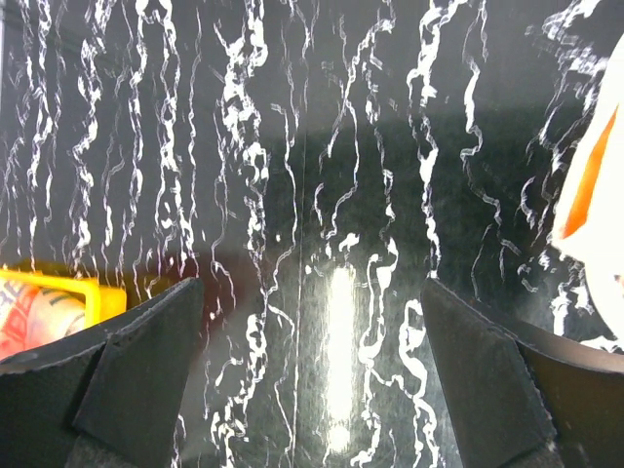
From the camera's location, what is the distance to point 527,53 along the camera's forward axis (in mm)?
318

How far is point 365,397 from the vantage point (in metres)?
0.367

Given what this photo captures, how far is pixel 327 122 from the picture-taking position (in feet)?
1.290

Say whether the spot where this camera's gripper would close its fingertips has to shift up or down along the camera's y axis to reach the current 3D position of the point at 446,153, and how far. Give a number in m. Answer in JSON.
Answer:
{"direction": "up", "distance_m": 0.096}

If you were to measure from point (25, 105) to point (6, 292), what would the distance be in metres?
0.304

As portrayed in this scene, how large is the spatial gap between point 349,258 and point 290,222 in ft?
0.251

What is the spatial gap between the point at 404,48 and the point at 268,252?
24.5 cm

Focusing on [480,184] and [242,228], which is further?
[242,228]

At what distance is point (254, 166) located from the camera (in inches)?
16.86

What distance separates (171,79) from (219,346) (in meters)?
0.340

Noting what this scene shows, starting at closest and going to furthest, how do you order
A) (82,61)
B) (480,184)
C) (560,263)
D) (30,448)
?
(30,448) → (560,263) → (480,184) → (82,61)

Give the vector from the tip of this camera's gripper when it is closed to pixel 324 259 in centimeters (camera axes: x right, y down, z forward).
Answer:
(1.0, 0.3, 24.0)

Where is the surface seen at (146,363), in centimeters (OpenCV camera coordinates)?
(-4.4, 3.3, 10.0)

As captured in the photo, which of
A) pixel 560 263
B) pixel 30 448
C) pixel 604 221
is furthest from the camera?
pixel 560 263

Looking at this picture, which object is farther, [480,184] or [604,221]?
[480,184]

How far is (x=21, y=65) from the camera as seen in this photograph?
0.626 metres

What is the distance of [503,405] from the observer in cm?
8.5

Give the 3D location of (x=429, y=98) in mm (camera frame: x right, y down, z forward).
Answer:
(105, -128, 351)

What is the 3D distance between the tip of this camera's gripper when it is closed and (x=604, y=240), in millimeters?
162

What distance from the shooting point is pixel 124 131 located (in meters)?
0.519

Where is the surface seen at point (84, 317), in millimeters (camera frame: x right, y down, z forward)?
(-295, 101, 483)

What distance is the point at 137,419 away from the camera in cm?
9.5

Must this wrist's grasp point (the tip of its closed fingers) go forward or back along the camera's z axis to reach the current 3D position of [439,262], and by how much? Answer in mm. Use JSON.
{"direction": "forward", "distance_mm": 194}

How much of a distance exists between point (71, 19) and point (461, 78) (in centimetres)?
58.7

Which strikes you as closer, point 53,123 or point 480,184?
point 480,184

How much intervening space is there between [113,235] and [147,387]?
19.00 inches

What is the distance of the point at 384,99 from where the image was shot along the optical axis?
36.8 cm
